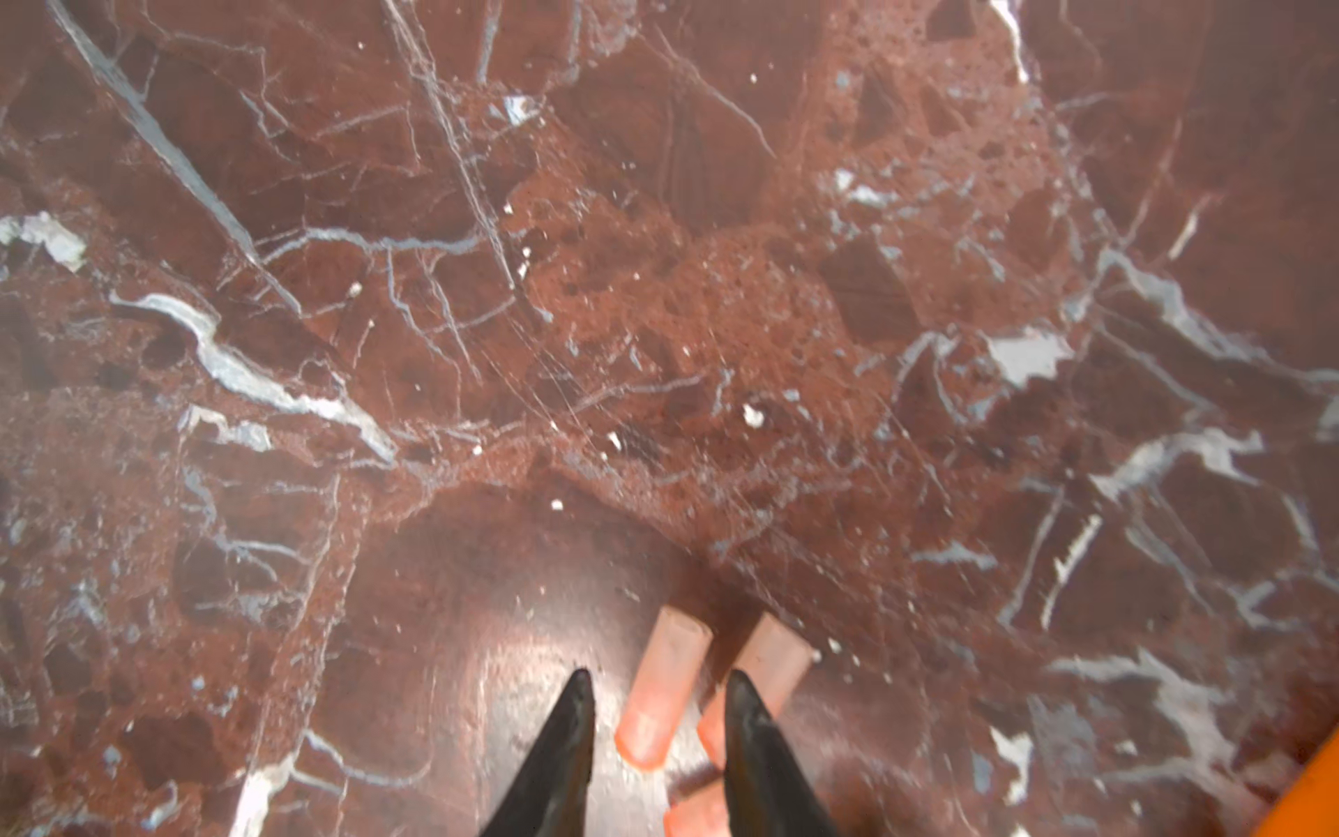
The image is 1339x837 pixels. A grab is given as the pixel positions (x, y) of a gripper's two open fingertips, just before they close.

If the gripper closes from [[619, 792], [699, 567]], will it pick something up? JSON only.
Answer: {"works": true}

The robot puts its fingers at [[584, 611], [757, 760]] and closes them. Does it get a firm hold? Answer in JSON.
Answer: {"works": false, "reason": "blocked"}

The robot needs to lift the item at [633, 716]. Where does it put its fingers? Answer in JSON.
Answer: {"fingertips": [[608, 817], [720, 548]]}

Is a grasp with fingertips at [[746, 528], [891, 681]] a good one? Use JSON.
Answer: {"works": false, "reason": "misses"}

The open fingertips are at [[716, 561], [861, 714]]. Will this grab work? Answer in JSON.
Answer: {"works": true}

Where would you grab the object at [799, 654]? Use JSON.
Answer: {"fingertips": [[742, 557], [800, 752]]}

